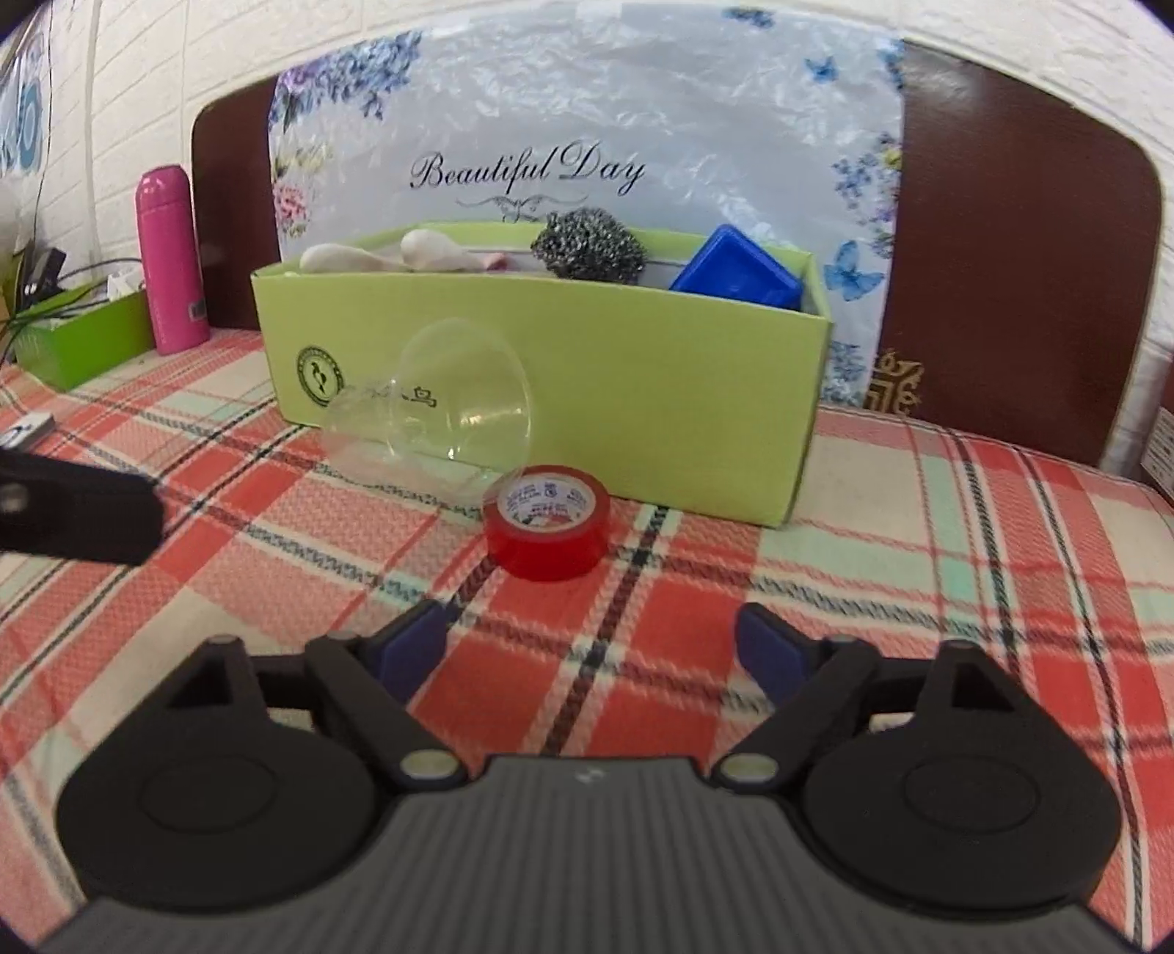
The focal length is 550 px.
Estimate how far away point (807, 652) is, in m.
0.10
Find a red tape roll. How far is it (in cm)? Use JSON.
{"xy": [548, 518], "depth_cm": 19.0}
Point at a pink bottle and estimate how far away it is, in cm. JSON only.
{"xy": [173, 276], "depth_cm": 39.9}
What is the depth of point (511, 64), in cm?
28.0
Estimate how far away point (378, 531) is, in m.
0.21
